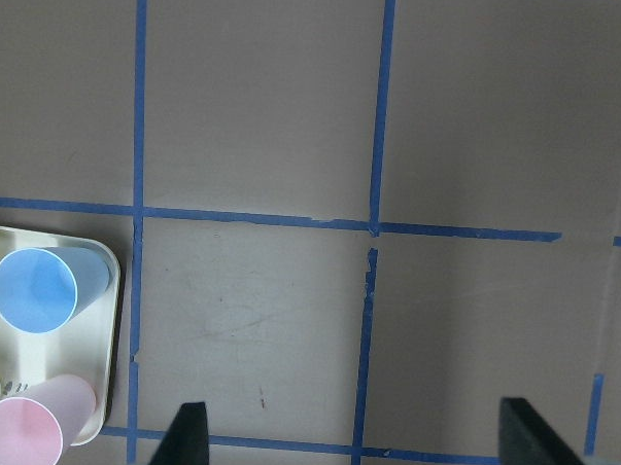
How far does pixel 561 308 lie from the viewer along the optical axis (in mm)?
481

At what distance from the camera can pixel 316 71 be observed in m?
0.47

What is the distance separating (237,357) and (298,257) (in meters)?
0.12

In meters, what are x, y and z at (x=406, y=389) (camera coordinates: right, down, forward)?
(0.100, 0.164, 0.495)

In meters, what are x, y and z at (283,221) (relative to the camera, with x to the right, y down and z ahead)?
(-0.027, -0.011, 0.484)

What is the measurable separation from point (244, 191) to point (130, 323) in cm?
18.4

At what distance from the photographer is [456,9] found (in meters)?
0.46

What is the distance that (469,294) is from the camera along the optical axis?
483 millimetres

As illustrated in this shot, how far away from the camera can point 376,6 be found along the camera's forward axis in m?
0.46

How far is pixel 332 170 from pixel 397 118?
81 mm

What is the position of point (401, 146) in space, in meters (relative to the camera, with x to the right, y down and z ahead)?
(0.090, -0.085, 0.472)

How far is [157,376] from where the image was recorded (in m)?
0.51

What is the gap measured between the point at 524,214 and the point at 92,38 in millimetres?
463

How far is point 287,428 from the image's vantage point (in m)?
0.50

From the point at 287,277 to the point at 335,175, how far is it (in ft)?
0.38

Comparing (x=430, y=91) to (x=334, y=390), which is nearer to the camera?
(x=430, y=91)

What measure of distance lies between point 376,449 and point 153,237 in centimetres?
32.2

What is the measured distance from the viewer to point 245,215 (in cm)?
48.5

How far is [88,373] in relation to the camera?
504 millimetres
